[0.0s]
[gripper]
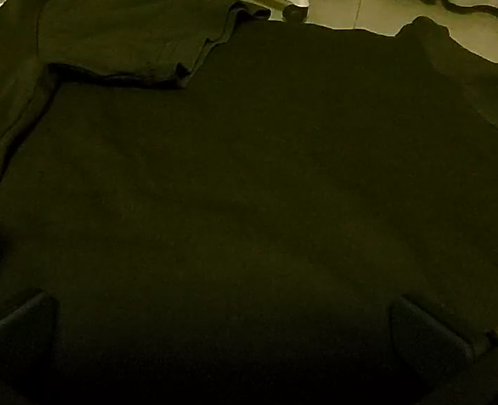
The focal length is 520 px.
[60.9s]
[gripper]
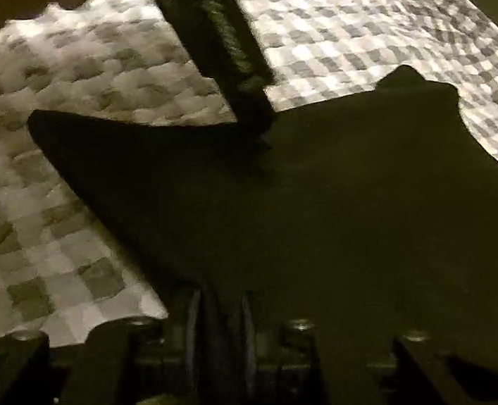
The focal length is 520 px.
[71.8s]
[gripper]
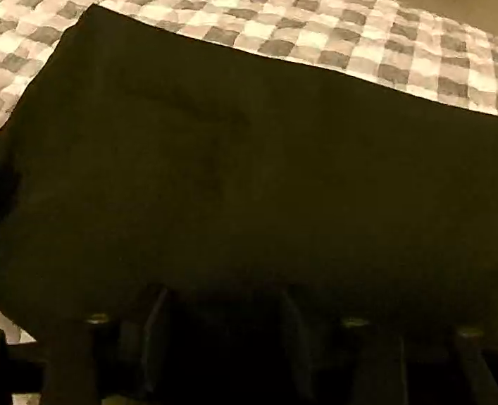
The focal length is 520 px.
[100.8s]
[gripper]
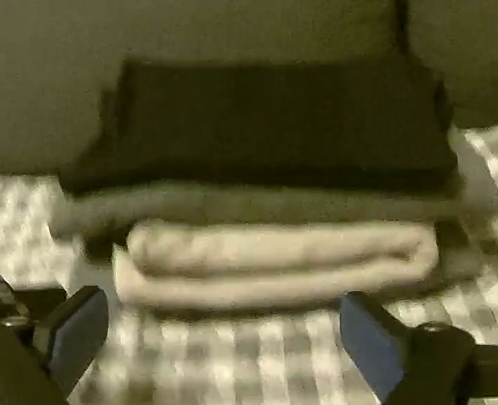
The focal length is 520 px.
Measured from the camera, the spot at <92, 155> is 31.4 cm away.
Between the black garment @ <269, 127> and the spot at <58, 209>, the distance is 13.9 cm.
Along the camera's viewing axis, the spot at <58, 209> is 31.1 cm out.
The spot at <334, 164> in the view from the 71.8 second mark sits 19.8 cm from the camera.
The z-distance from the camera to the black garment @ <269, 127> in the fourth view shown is 29.8 cm.
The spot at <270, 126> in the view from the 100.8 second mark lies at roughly 30.1 cm from the camera.
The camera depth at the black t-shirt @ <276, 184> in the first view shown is 19.2 cm.
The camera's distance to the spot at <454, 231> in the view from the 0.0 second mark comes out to 17.5 cm.
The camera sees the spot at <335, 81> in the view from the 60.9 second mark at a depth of 38.5 cm.
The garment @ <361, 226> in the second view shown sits 26.8 cm from the camera.
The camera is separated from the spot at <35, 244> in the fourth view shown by 43.1 cm.
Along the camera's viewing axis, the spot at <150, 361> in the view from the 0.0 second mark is 13.3 cm out.
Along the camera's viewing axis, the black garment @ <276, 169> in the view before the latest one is 19.8 cm out.
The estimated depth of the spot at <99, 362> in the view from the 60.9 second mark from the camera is 7.7 cm.
